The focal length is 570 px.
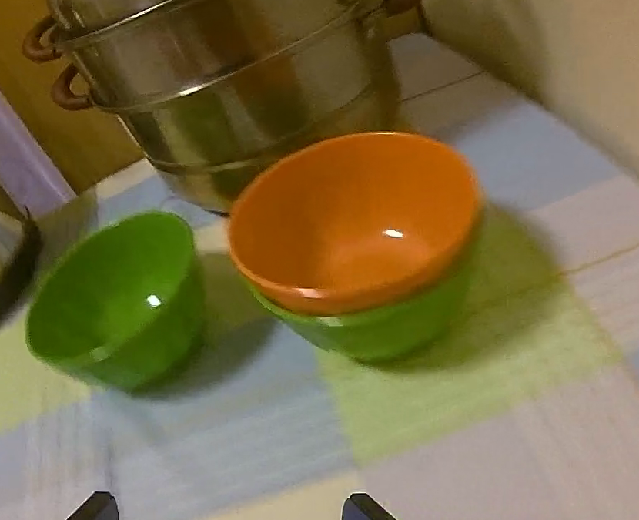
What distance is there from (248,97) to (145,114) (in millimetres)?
92

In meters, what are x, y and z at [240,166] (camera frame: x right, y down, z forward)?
(-0.064, -0.078, 0.471)

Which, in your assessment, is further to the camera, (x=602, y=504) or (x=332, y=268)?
(x=332, y=268)

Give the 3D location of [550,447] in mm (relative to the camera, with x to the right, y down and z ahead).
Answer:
(133, 98, 291)

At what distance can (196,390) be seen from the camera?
1.319 ft

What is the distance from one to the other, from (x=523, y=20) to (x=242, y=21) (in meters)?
0.269

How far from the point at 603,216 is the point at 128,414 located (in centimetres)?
39.4

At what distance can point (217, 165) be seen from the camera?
474 millimetres

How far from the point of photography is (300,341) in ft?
1.327

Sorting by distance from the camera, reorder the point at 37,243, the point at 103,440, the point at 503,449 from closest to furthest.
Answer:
the point at 503,449 < the point at 103,440 < the point at 37,243

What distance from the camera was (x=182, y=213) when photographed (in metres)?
0.577

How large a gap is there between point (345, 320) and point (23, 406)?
0.330 meters

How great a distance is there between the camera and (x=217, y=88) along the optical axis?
422mm

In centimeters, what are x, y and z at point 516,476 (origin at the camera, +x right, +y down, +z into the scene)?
(11.2, 11.2, 28.4)

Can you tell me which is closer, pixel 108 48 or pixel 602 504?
pixel 602 504

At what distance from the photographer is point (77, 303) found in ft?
1.456

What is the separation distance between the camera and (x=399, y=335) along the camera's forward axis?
1.055ft

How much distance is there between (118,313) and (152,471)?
152 mm

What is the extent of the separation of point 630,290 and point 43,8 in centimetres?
63.1

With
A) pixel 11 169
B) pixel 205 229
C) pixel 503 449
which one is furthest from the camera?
pixel 11 169

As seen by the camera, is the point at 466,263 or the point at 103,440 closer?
the point at 466,263

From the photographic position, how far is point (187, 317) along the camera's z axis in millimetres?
383

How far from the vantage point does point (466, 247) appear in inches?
12.04
